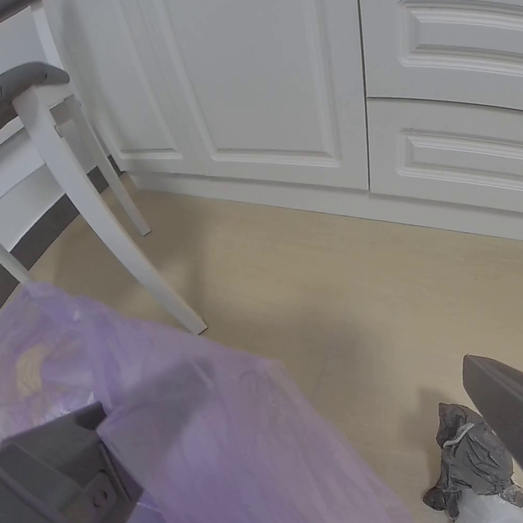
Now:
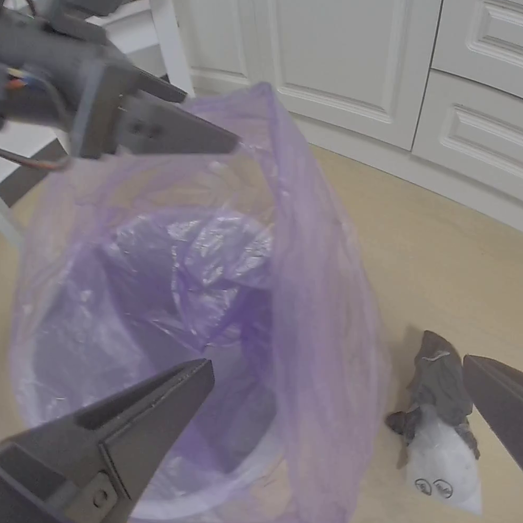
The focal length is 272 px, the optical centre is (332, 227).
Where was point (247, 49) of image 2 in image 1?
[169, 122]
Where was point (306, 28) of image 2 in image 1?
[222, 86]
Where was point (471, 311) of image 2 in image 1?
[482, 349]
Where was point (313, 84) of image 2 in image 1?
[246, 145]
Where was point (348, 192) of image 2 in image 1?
[314, 251]
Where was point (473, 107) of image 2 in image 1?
[424, 127]
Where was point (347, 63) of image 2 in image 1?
[275, 114]
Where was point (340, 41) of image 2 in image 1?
[261, 92]
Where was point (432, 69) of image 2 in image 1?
[368, 97]
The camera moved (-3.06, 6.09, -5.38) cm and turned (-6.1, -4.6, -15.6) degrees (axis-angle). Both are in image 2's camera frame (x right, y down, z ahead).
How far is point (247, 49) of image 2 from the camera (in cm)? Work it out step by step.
Match in image 1: (169, 122)
Lens distortion: too large to triangulate
Estimated depth ≈ 57.4 cm
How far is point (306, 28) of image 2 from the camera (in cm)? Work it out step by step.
Match in image 1: (222, 86)
Lens distortion: too large to triangulate
Estimated depth ≈ 46.6 cm
